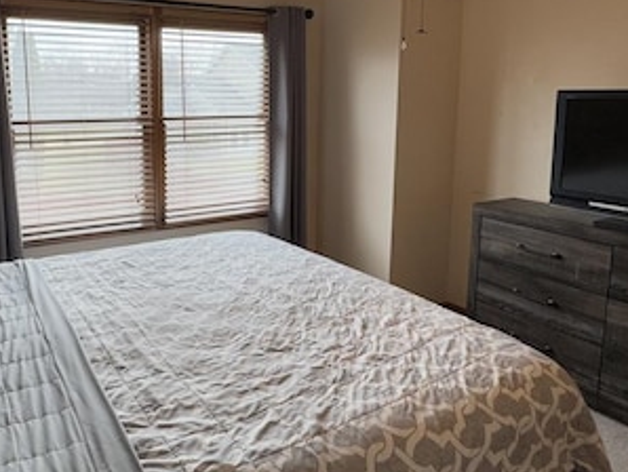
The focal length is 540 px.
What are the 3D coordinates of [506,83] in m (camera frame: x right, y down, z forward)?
(1.16, -0.98, 3.45)

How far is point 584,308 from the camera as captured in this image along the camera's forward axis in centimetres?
280

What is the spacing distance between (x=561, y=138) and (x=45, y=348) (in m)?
2.64

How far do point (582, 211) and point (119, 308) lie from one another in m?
2.46

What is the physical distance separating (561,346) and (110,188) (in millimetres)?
2638

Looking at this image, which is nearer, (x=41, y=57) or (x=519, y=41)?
(x=41, y=57)

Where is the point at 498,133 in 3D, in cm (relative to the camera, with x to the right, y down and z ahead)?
(113, -68, 356)

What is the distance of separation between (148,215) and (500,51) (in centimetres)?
248

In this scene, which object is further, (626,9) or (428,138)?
(428,138)

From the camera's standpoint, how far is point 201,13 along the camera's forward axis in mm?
3270

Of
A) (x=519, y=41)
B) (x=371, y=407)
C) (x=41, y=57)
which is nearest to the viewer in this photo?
(x=371, y=407)

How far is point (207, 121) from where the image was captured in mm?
3533

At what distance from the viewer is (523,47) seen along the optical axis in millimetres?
3326

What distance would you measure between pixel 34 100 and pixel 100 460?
7.85ft

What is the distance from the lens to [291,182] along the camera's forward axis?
12.5ft

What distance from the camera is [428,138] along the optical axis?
12.0ft

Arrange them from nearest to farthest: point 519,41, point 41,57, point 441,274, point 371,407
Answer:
1. point 371,407
2. point 41,57
3. point 519,41
4. point 441,274

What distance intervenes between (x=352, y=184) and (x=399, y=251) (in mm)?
567

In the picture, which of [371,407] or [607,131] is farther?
[607,131]

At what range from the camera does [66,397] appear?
141 cm

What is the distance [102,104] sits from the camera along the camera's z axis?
3.08 meters

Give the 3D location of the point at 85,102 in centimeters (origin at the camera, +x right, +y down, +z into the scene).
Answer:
(-141, -83, 302)

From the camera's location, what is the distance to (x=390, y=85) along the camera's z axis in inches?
135
